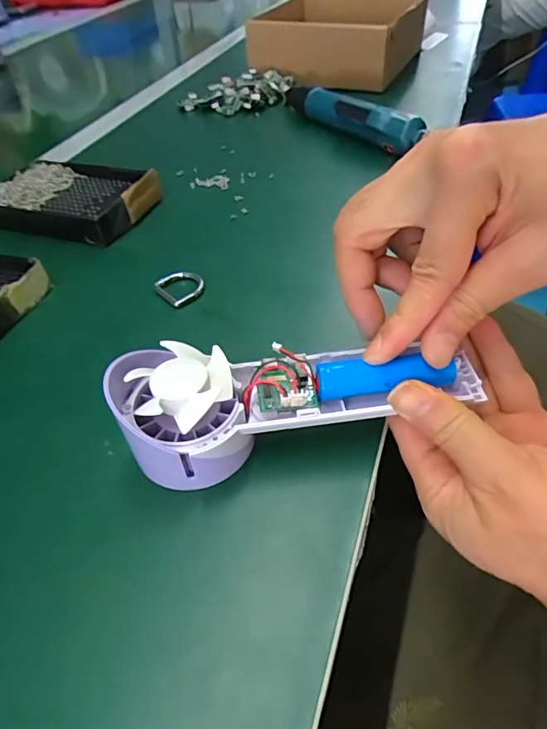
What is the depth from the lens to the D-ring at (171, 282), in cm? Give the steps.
Opposite edges: (161, 298), (201, 277)
True size parallel to the image plane ≈ 3.2 cm
Apparent size = √((201 - 161)² + (298 - 277)²) = 45 px
Focal length ≈ 480 px
Distance = focal length · true size / apparent size = 480 · 3.2 / 45 = 34.1 cm
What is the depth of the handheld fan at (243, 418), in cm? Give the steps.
Opposite edges: (134, 456), (464, 353)
True size parallel to the image plane ≈ 16.9 cm
Apparent size = √((464 - 134)² + (456 - 353)²) = 346 px
Distance = focal length · true size / apparent size = 480 · 16.9 / 346 = 23.4 cm
